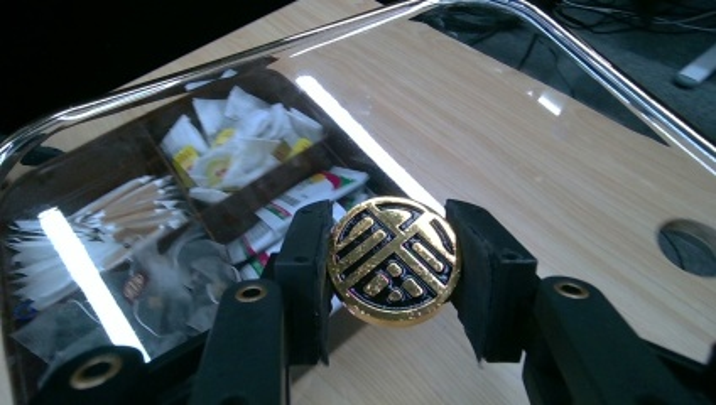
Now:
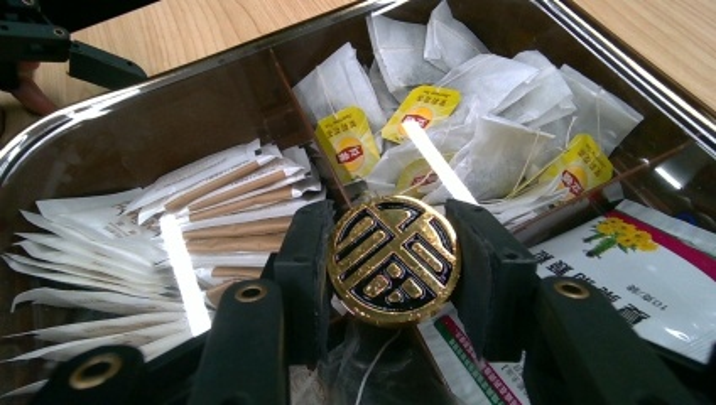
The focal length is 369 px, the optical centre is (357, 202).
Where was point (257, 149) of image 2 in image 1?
[141, 176]
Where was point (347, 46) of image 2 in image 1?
[183, 116]
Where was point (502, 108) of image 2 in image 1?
[258, 133]
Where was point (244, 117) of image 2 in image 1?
[134, 163]
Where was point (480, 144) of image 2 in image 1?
[244, 150]
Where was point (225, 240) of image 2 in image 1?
[123, 217]
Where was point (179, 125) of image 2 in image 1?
[96, 172]
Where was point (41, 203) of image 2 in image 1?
[19, 223]
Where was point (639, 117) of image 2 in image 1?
[319, 125]
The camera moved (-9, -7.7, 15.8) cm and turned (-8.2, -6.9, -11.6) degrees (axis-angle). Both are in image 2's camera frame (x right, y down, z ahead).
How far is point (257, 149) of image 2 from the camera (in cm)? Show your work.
Match in image 1: (141, 176)
Lens distortion: small
Corrected for the turn = (141, 176) rotated by (8.2, 6.9, 11.6) degrees = (206, 88)
Parallax in y = 88 - 149 = -61 px
Pixels from centre = 88 - 202 = -114 px
Depth = (focal length × move down - pixels from centre × move ahead) / parallax = (369 × (-7.7) - (-114) × 15.8) / (-61) = (-2841.3 - (-1801.2)) / (-61) = -1040.1 / (-61) = 17.1 cm
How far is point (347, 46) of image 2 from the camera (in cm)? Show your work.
Match in image 1: (183, 116)
Lens distortion: small
Corrected for the turn = (183, 116) rotated by (8.2, 6.9, 11.6) degrees = (253, 34)
Parallax in x = 253 - 347 = -94 px
Pixels from centre = 253 - 357 = -104 px
Depth = (focal length × move right - pixels from centre × move ahead) / parallax = (369 × (-9) - (-104) × 15.8) / (-94) = (-3321 - (-1643.2)) / (-94) = -1677.8 / (-94) = 17.8 cm
